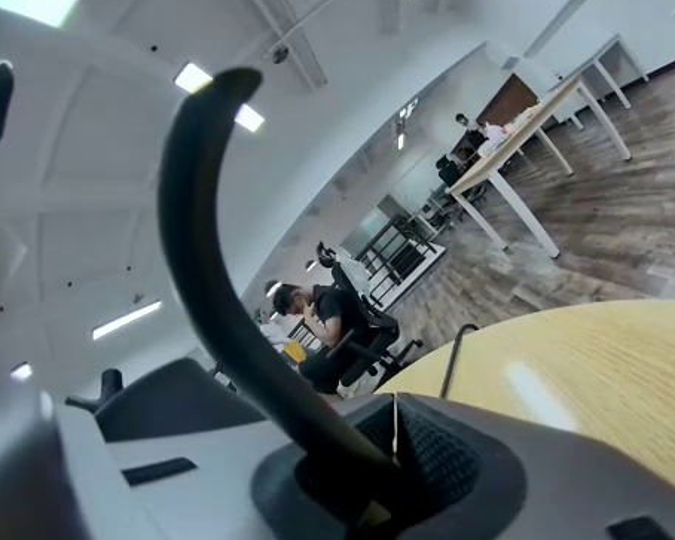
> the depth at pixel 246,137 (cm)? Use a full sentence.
The z-distance from the camera to pixel 246,137 is 344.2 cm.
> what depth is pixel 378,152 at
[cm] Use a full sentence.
Pixel 378,152 appears at a camera distance of 467.5 cm.
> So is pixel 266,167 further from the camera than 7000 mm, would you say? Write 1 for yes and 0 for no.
0
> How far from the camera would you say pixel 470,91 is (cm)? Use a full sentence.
Pixel 470,91 appears at a camera distance of 376.9 cm.
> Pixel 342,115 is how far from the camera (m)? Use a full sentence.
In camera coordinates, pixel 342,115 has a depth of 3.317 m.
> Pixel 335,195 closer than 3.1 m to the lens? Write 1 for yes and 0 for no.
0
